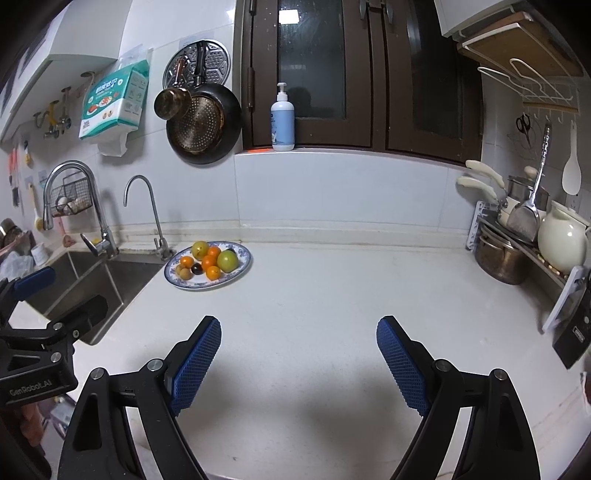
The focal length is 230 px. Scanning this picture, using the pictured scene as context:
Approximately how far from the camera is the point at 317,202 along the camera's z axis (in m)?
0.591

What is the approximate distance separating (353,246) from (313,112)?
15.40 inches

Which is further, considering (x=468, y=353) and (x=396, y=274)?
(x=396, y=274)

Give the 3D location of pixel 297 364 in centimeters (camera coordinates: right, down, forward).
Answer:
(-0.2, 15.7, 29.5)

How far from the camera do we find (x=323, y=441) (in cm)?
19.3

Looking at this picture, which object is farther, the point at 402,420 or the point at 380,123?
the point at 380,123

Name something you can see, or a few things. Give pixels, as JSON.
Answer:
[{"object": "pot rack", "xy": [517, 240]}, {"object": "cream jug", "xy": [562, 240]}]

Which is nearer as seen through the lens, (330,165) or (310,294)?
(310,294)

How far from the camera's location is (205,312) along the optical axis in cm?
38.6

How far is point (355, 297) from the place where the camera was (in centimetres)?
42.6

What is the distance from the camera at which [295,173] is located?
556mm

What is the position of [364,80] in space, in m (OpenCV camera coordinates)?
(0.178, -0.475, 0.472)

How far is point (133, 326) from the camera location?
0.333m

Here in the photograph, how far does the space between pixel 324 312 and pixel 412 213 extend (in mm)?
399

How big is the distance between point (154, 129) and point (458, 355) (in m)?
0.895

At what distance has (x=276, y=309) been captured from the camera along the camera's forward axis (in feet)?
1.311

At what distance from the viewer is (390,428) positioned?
7.80 inches

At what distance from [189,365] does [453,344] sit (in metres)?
0.393
